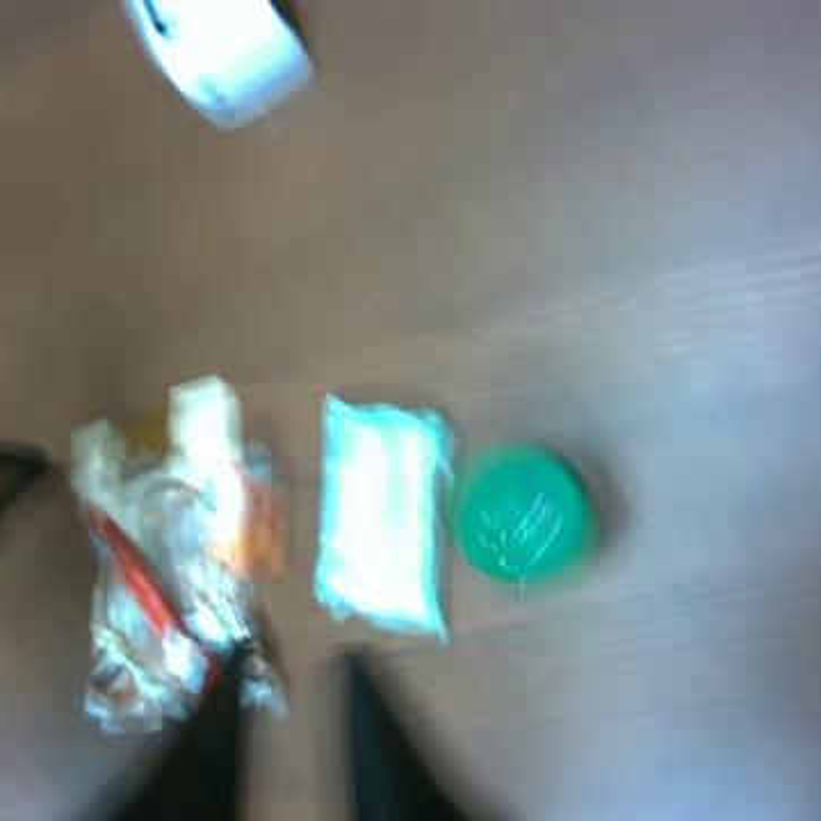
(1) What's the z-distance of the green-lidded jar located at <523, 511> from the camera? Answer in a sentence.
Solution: The image puts the green-lidded jar located at <523, 511> at a depth of 35 cm.
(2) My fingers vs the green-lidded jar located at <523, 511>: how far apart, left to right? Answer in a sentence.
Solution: For the fingers to line up with the green-lidded jar located at <523, 511>, the hand should shift 10 cm to the right.
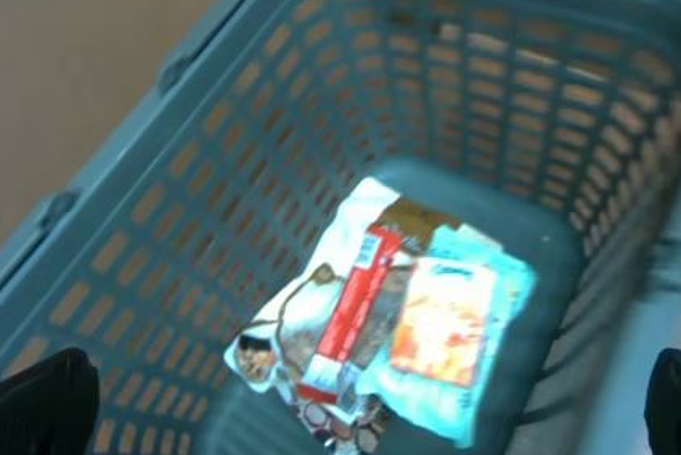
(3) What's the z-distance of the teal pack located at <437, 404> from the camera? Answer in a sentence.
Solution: The image puts the teal pack located at <437, 404> at a depth of 33 cm.
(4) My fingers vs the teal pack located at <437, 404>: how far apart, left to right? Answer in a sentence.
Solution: For the fingers to line up with the teal pack located at <437, 404>, the hand should shift 5 cm to the right.
